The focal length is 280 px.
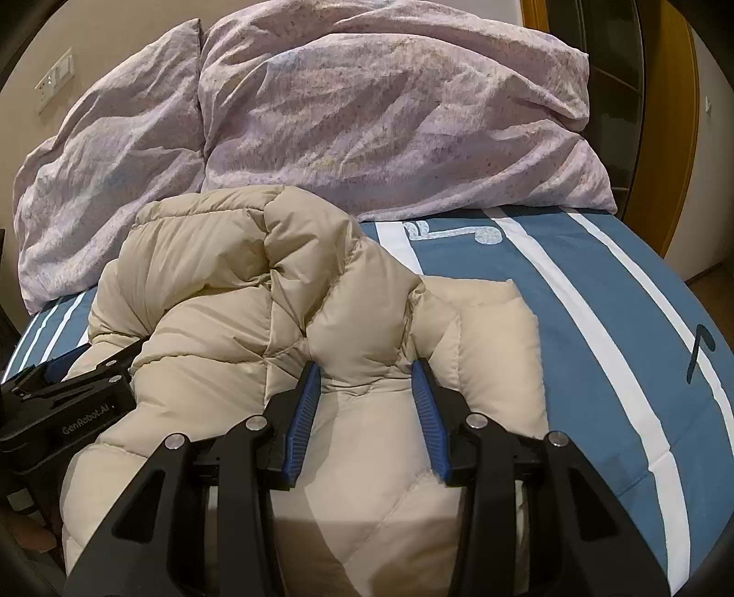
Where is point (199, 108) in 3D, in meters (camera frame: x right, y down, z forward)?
(-0.237, -0.266, 0.280)

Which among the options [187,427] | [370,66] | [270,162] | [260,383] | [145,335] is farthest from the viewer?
[270,162]

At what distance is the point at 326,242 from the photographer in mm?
110

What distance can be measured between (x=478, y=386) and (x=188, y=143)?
0.433 meters

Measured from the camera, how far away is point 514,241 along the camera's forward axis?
0.254 meters

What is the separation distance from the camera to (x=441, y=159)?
25.8cm

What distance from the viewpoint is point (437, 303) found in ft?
0.392

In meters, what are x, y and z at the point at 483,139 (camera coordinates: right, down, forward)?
(0.119, -0.161, 0.239)

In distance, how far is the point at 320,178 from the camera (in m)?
0.278

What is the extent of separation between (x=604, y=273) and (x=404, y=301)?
23.7 cm

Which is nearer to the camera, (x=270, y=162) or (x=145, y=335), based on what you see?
(x=145, y=335)

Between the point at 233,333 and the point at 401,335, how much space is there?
7.0 cm

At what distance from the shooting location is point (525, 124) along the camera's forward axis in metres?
0.244

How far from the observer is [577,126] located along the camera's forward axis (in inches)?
10.60

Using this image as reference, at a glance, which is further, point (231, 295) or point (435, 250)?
point (435, 250)

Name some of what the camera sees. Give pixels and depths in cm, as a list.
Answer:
- pale lilac duvet [367, 115]: 24.4 cm
- blue striped bedsheet [610, 294]: 18.5 cm
- beige puffer jacket [284, 322]: 11.4 cm

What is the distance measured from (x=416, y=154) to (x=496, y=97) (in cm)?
11.0

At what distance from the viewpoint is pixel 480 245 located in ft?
0.830
